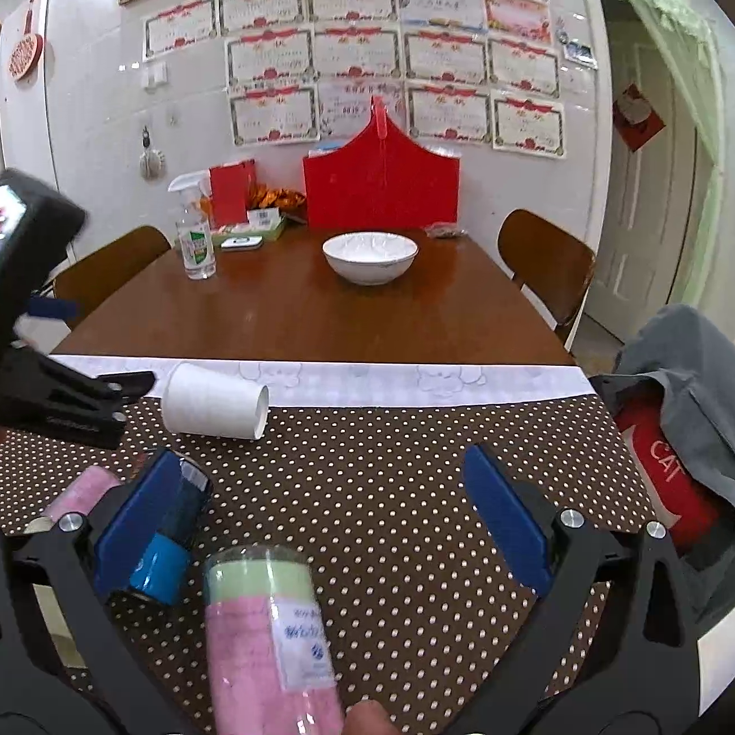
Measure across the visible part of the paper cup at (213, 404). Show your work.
Physical size: about 6.0 cm
Opposite edges: (210, 436), (218, 372)
Size in the image = sqrt((218 - 210)^2 + (436 - 372)^2) = 64 px
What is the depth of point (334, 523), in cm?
24.3
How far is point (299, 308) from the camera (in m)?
0.531
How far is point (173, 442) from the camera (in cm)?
31.8
